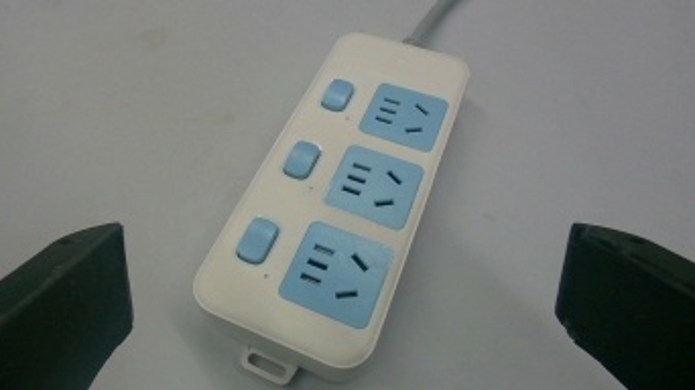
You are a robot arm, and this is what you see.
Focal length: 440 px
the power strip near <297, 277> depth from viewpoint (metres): 0.162
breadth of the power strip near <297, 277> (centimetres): 6.8
